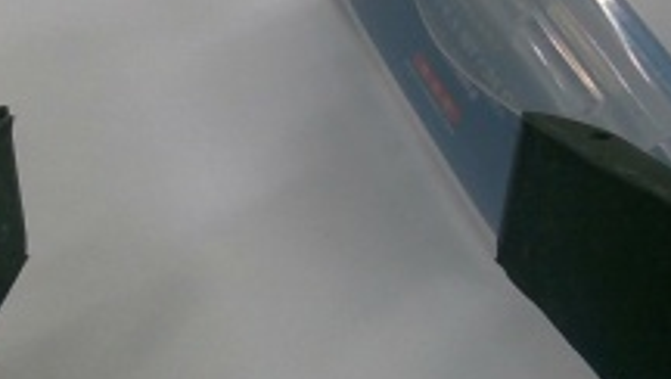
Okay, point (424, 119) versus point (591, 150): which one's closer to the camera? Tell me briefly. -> Going with point (591, 150).
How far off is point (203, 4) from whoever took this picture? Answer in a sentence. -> It's 18.1 centimetres away.
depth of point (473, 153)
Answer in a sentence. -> It's 17.0 centimetres away.
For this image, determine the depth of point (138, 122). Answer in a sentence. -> I'd estimate 15.9 centimetres.
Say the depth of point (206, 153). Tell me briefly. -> About 16.1 centimetres.
